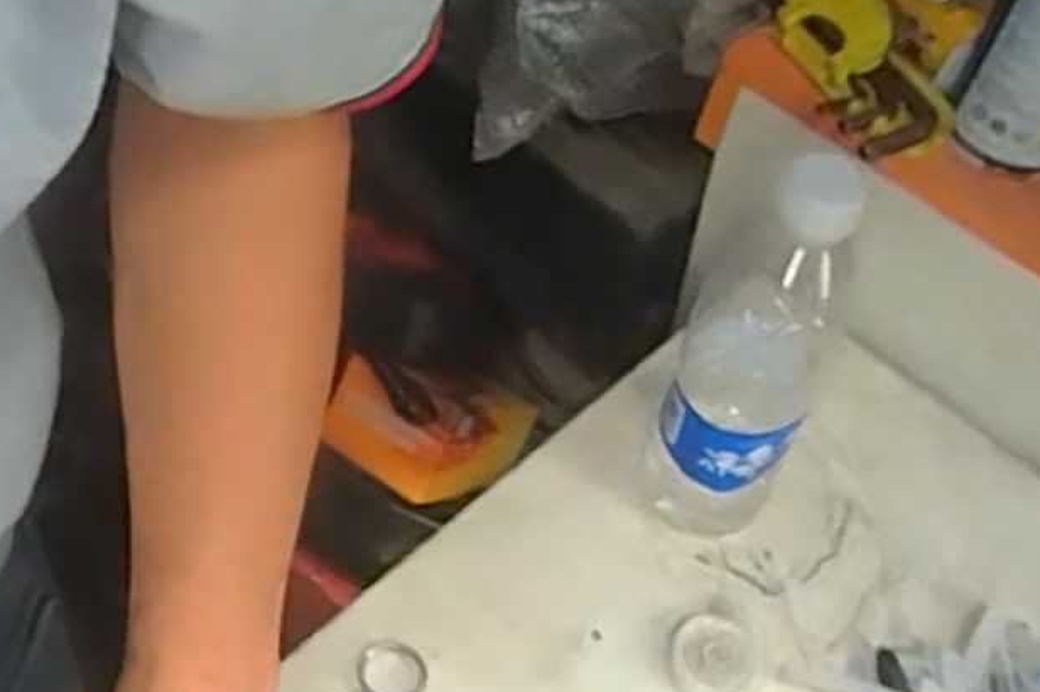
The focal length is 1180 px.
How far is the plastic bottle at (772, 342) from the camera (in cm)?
51.9
